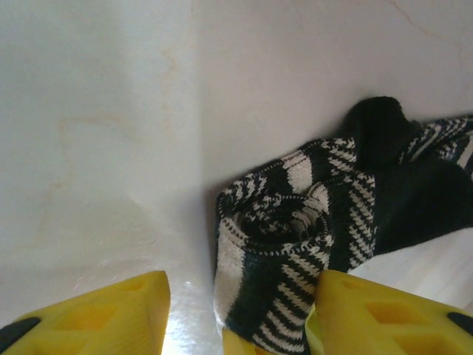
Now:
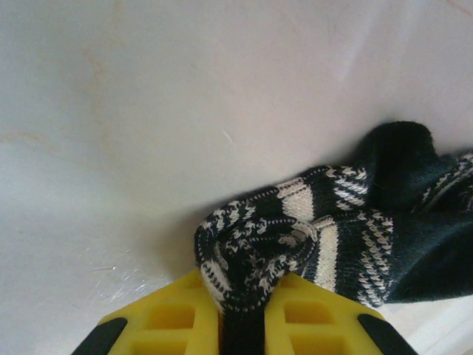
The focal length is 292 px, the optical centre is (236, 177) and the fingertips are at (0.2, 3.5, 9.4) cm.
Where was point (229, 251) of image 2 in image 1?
[247, 219]
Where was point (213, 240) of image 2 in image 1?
[233, 206]
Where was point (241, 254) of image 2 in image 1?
[262, 224]
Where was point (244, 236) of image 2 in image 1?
[263, 208]
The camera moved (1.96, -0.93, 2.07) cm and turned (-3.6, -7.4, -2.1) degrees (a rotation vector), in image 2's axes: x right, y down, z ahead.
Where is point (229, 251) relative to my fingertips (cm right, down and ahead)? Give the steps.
In image 1: (247, 219)
Lens distortion: small
Without the rotation = (247, 219) rotated by (3.6, 7.4, 2.1) degrees = (284, 202)
Shift in x = 284 - 229 = 55 px
Pixels from centre = 284 - 236 = 48 px
Depth = (focal length × move right - pixels from centre × move ahead) / shift = (292 × 1.96 - 48 × 2.07) / 55 = (572.32 - 99.36) / 55 = 472.96 / 55 = 8.6 cm
Right of the camera = (x - centre x) × depth / focal length = (229 - 236) × 8.6 / 292 = -0.2 cm
Down from the camera = (y - centre y) × depth / focal length = (251 - 177) × 8.6 / 292 = 2.2 cm
Offset = (right, down, depth) - fingertips = (-0.2, 2.2, 8.6) - (0.2, 3.5, 9.4) = (-0.4, -1.3, -0.8) cm
If I closed now, would that point be between the fingertips? maybe
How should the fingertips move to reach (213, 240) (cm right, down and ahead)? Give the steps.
In image 1: (233, 206)
Lens distortion: small
Without the rotation = (233, 206) rotated by (3.6, 7.4, 2.1) degrees = (270, 188)
Shift in x = 270 - 213 = 57 px
Pixels from centre = 270 - 236 = 34 px
Depth = (focal length × move right - pixels from centre × move ahead) / shift = (292 × 1.96 - 34 × 2.07) / 57 = (572.32 - 70.38) / 57 = 501.94 / 57 = 8.8 cm
Right of the camera = (x - centre x) × depth / focal length = (213 - 236) × 8.8 / 292 = -0.7 cm
Down from the camera = (y - centre y) × depth / focal length = (240 - 177) × 8.8 / 292 = 1.9 cm
Offset = (right, down, depth) - fingertips = (-0.7, 1.9, 8.8) - (0.2, 3.5, 9.4) = (-0.9, -1.6, -0.6) cm
If I closed now, would that point be between the fingertips? maybe
